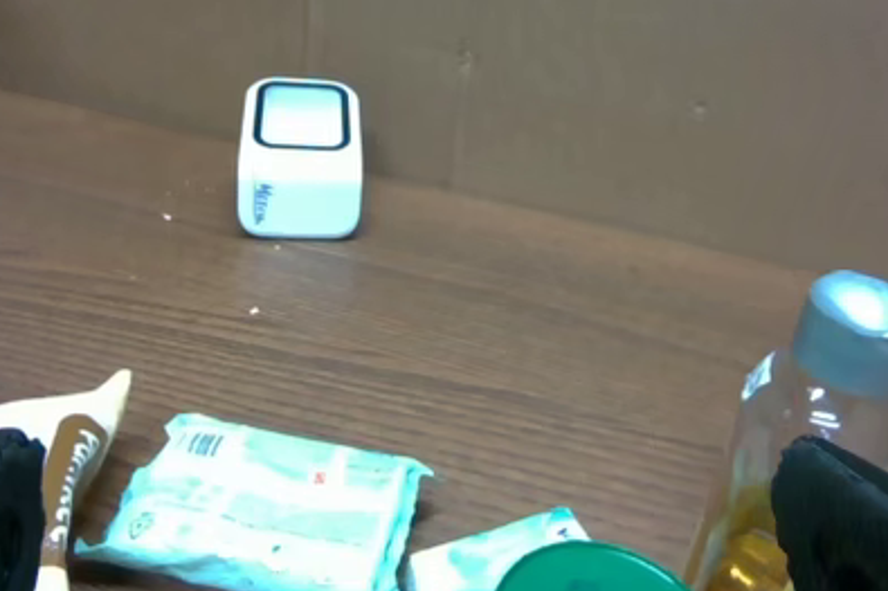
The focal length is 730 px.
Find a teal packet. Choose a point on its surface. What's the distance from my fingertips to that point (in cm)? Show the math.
Where the fingertips would meet: pixel (425, 471), depth ≈ 9.5 cm
Teal packet: pixel (266, 513), depth ≈ 28.5 cm
Ahead = object depth − fingertip depth = 28.5 − 9.5 = 19.0 cm
Right of the fingertips ≈ -6.3 cm
Down from the fingertips ≈ 8.7 cm
Straight-line distance = √(ahead² + right² + down²) = √(19.0² + (-6.3)² + 8.7²) = 21.8 cm
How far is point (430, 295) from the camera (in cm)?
49.5
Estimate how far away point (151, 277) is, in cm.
47.8
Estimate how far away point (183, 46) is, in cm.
70.0
